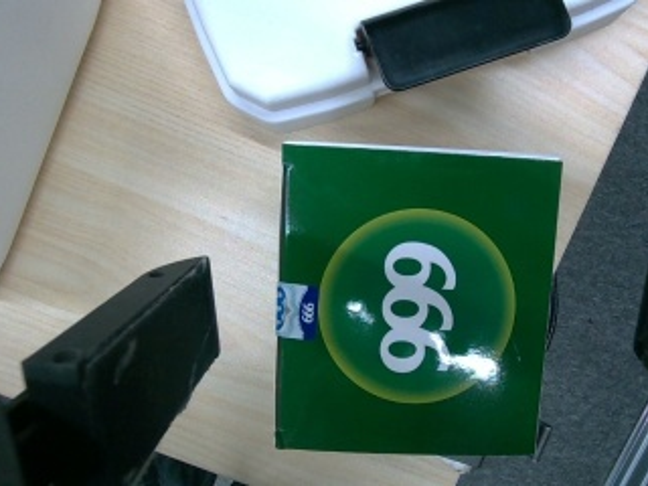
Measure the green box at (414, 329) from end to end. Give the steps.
Physical span ≈ 8.4 cm
Edges: (410, 451), (422, 148)
Apparent span = sqrt((422 - 410)^2 + (451 - 148)^2) = 303 px
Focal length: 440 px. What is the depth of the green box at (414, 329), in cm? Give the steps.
Distance from the camera = focal length * physical span / apparent span = 440 * 8.4 / 303 = 12.2 cm
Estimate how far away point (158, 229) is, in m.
0.190
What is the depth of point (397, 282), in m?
0.119
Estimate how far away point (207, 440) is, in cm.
20.1
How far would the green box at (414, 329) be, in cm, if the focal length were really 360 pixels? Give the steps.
Distance from the camera = focal length * physical span / apparent span = 360 * 8.4 / 303 = 10.0 cm
